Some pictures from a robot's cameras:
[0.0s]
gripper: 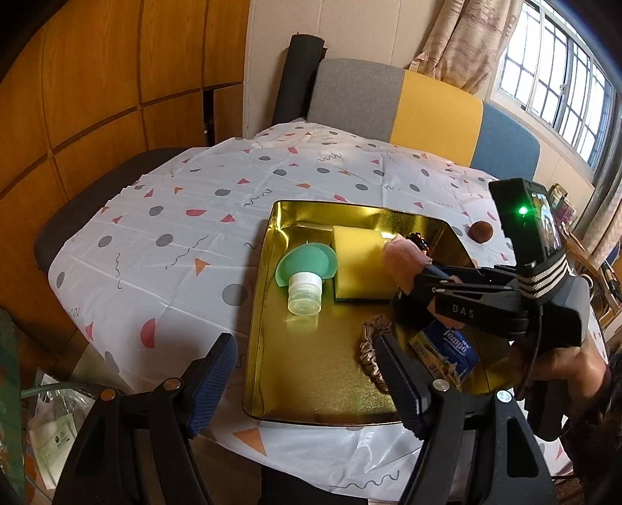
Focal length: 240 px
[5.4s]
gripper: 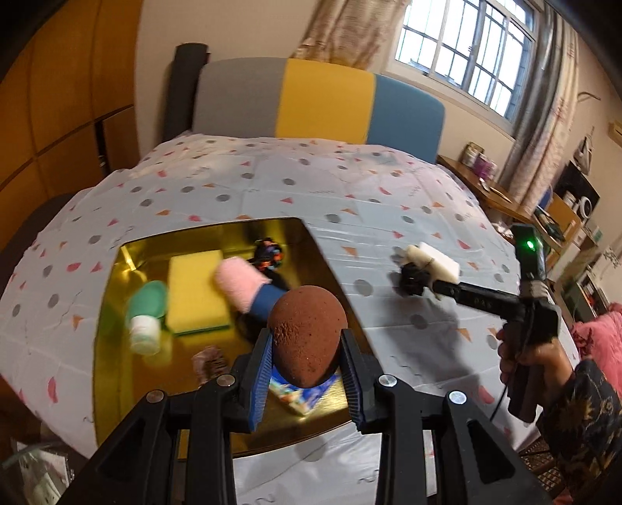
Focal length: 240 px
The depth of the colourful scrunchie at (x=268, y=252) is 31 centimeters.
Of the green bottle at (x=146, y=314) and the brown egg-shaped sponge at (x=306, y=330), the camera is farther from the green bottle.
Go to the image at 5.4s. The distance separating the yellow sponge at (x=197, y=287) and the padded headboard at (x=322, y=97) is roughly 91 centimeters.
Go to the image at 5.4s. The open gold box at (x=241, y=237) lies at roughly 34 centimeters from the camera.
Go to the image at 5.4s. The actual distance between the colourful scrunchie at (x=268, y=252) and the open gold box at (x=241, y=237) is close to 6 centimeters.
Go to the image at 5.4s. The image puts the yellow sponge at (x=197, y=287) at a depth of 25 centimeters.
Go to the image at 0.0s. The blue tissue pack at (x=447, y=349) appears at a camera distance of 20 centimeters.
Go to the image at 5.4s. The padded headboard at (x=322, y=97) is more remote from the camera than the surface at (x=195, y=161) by 24 centimeters.
